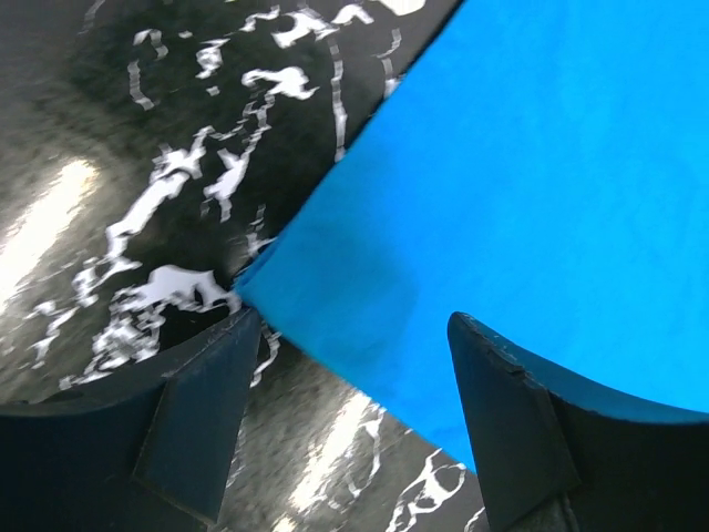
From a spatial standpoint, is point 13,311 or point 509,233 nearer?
point 13,311

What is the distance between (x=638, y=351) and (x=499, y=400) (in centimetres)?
18.3

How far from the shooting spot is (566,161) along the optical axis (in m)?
0.20

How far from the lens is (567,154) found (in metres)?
0.20

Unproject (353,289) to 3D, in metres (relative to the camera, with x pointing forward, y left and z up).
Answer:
(0.164, 0.001, -0.007)

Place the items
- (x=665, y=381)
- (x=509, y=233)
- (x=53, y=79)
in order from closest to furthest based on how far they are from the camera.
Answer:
(x=53, y=79), (x=509, y=233), (x=665, y=381)

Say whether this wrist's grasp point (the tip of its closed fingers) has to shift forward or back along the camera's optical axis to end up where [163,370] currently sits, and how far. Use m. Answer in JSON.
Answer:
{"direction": "back", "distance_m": 0.060}

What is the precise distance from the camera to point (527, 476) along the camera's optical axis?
84 millimetres

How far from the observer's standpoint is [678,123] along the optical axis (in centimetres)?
22.5

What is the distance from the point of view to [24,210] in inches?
4.82

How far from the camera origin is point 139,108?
0.427 ft

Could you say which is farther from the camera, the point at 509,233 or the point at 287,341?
the point at 509,233

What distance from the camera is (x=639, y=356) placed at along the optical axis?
0.776ft

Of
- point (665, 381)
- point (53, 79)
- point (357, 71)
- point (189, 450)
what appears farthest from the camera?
point (665, 381)

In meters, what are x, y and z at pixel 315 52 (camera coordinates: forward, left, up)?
(0.149, 0.014, 0.075)

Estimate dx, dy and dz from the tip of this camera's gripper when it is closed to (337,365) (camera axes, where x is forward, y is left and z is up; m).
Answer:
(0.017, 0.005, -0.017)

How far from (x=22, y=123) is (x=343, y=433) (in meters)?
0.15

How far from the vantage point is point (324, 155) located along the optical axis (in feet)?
0.51

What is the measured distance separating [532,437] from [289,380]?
99mm

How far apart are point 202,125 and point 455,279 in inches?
4.46

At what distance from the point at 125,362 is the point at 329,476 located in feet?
0.29

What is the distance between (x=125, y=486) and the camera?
0.07 m

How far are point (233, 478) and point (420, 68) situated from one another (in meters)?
0.17

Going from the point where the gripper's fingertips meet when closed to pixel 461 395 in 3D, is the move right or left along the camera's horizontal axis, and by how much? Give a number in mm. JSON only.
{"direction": "right", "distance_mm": 35}

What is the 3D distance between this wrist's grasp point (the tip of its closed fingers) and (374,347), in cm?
2.7

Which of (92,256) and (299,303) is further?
(299,303)

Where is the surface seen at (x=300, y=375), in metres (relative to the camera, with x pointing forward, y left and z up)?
(0.162, 0.021, -0.039)
